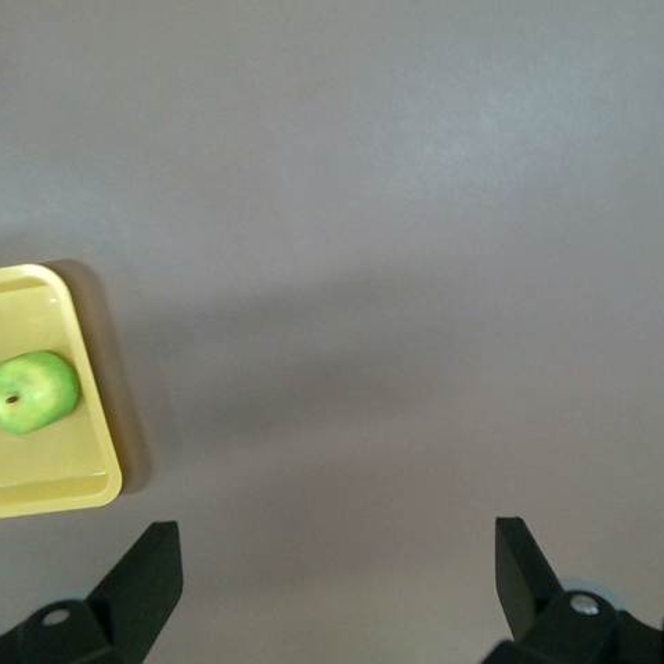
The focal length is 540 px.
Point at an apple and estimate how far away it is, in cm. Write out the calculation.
Position in the image: (28, 393)
Edges: (14, 357), (44, 427)
Span in the image = √((44 − 14)² + (427 − 357)²) = 76 px
True span ≈ 7.3 cm
Depth = focal length × true span ÷ span in the image = 540 × 7.3 ÷ 76 = 51.9 cm
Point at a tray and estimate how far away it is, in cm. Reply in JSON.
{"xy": [83, 487], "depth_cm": 58.2}
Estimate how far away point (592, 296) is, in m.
0.508
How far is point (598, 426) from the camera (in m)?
0.538
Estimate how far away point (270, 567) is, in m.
0.608
